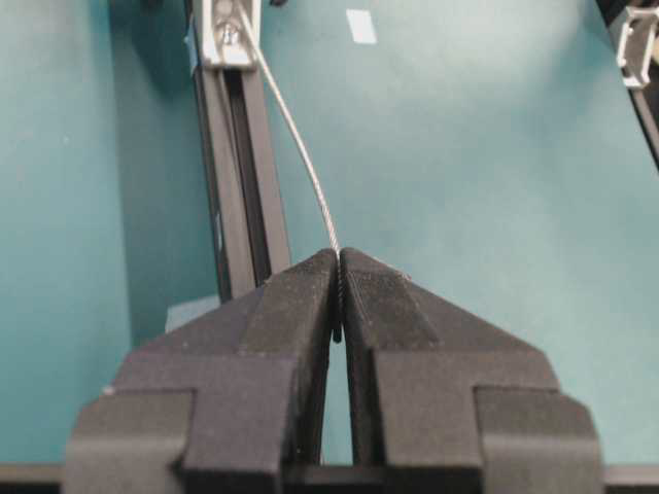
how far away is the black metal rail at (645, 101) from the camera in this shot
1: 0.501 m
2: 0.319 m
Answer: 2
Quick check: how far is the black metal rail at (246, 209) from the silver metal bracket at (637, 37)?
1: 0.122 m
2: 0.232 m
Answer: 2
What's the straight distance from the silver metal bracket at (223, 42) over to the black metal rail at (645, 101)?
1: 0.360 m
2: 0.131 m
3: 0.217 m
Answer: 3
